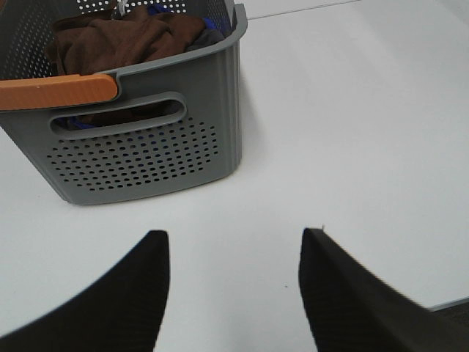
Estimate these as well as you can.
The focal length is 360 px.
### Determine whether the gripper is lined up with the grey perforated basket at pixel 146,154 to a tolerance of 5 cm.
no

### How far off is the orange handle at pixel 54,91 from the hand's fingertips?
23.8 cm

### For the dark brown towel at pixel 120,40, give the up-or-down offset from the gripper's boresight in the wrist image.
up by 5.2 cm

### gripper has to go right for the dark brown towel at pixel 120,40?
no

### How far should I advance the hand so its fingertips are level with the grey perforated basket at pixel 146,154?
25.5 cm

### How much more must the gripper move forward for its fingers to be level with the dark brown towel at pixel 120,40?
34.2 cm

